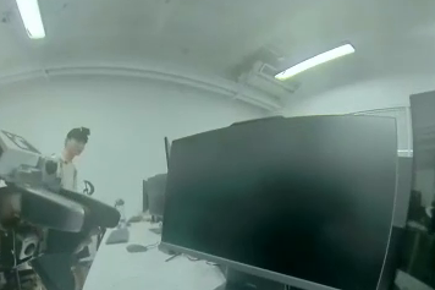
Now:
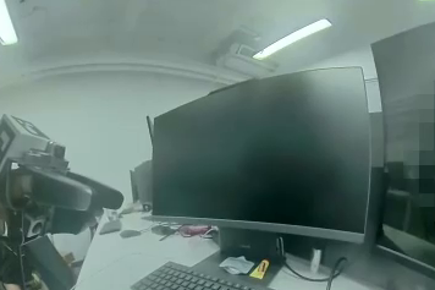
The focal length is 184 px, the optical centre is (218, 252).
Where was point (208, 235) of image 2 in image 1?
[215, 263]
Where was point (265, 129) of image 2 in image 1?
[285, 173]
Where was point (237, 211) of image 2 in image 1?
[247, 254]
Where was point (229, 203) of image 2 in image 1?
[239, 245]
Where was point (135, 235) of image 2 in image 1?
[141, 251]
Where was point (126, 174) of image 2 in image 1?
[139, 183]
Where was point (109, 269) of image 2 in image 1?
out of view
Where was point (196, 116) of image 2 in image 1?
[213, 148]
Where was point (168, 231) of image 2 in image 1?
[175, 252]
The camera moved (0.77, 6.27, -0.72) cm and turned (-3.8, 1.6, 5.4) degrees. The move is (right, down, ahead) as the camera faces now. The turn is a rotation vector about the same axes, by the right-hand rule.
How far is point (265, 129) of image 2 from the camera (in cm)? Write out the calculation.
Match in image 1: (285, 173)
Lens distortion: too large to triangulate
Estimated depth ~ 31.6 cm
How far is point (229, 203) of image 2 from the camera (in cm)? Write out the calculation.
Match in image 1: (239, 245)
Lens distortion: small
Corrected for the turn = (239, 245) rotated by (3.8, -1.6, -5.4) degrees = (233, 231)
Shift in y = 231 - 203 = 28 px
Pixels from centre = 231 - 252 = -21 px
Depth = (focal length * move down - pixels from centre * move ahead) / shift = (184 * 6.27 - (-21) * (-0.72)) / 28 = (1153.68 - 15.12) / 28 = 1138.56 / 28 = 40.7 cm
